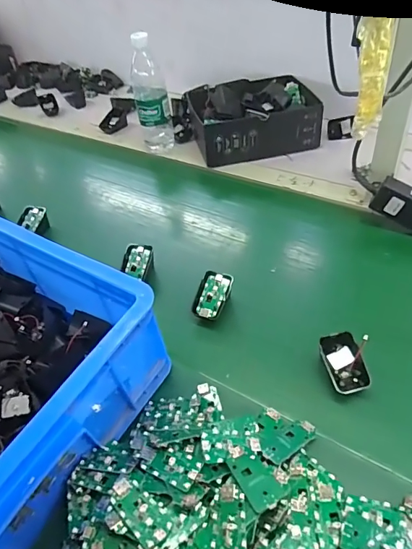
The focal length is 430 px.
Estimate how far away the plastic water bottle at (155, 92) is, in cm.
87.0
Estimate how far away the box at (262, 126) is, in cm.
90.1
